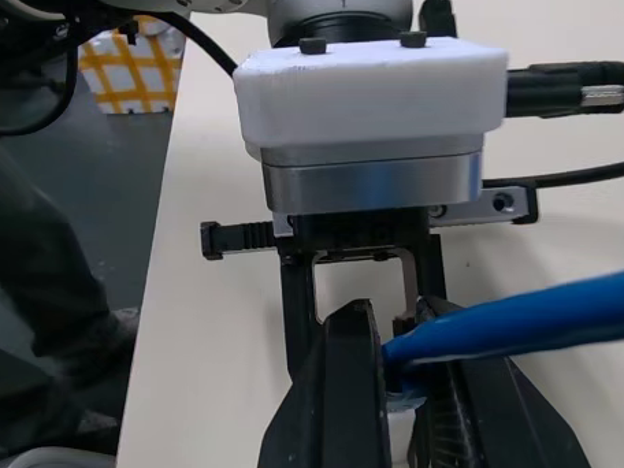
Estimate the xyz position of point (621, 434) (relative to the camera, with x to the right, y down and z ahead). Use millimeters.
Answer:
(100, 65, 165)

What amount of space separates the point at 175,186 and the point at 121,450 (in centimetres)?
15.8

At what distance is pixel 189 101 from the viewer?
1.238ft

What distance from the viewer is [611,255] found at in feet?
0.699

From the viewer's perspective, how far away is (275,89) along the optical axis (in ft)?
0.317

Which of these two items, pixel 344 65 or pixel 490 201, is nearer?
pixel 344 65

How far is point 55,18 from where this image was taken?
23.0 centimetres

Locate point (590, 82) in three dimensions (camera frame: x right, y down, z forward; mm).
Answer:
(62, -34, 119)

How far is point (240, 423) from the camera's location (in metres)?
0.201

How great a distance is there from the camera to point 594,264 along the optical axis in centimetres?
21.2

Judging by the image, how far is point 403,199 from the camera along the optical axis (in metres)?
0.109

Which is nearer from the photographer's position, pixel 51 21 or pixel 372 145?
pixel 372 145

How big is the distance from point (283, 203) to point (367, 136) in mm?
23

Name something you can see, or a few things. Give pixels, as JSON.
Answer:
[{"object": "blue cable", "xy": [593, 297]}]

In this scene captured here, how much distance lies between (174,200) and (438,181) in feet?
0.731

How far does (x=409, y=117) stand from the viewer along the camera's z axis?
0.099 metres

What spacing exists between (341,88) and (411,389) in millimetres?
53

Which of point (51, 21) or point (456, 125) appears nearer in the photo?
point (456, 125)
